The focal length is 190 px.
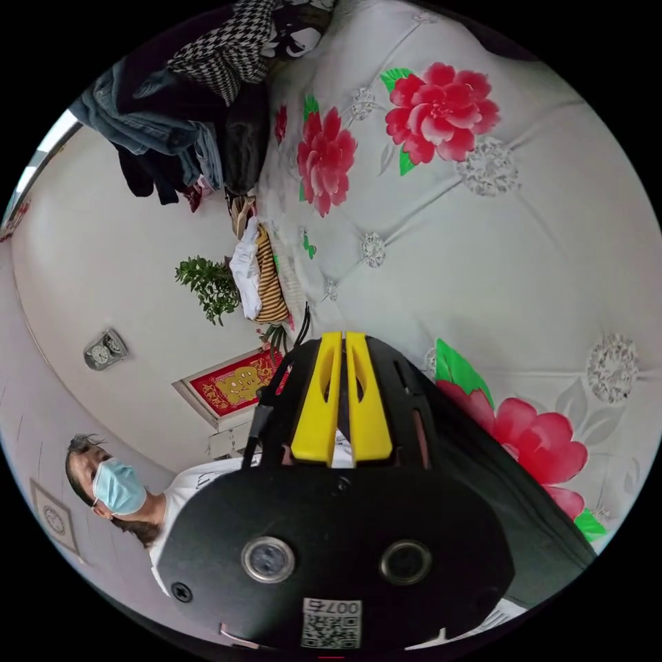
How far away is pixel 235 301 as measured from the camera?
1.150 meters

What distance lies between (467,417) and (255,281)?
0.799 m

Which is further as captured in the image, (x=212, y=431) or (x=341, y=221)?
(x=212, y=431)

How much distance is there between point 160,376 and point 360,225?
246.0 centimetres

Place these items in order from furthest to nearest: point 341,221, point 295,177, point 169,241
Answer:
point 169,241
point 295,177
point 341,221

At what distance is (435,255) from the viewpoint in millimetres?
133

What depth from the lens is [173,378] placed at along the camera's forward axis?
67.48 inches

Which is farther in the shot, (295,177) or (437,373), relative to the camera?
(295,177)

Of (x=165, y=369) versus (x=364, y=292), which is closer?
(x=364, y=292)

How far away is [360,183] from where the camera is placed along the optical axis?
17.6 centimetres

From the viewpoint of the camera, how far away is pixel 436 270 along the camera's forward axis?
13.7 centimetres

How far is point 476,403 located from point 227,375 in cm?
272.2

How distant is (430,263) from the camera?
14.0cm

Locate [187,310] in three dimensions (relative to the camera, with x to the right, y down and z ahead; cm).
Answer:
(-131.8, -23.8, 147.7)

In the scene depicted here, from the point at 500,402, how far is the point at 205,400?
3144 millimetres

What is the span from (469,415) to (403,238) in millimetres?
169

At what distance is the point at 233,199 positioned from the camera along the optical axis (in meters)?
0.851

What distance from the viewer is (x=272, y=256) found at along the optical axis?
692mm

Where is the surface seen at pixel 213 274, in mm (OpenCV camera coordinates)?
(-731, -382, 1030)

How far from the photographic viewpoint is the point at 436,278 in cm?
13.9

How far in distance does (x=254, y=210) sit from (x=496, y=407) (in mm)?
1006

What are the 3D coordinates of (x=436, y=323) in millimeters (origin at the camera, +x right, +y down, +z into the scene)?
(91, -11, 153)

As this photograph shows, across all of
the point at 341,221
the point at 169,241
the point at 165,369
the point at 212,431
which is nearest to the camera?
the point at 341,221
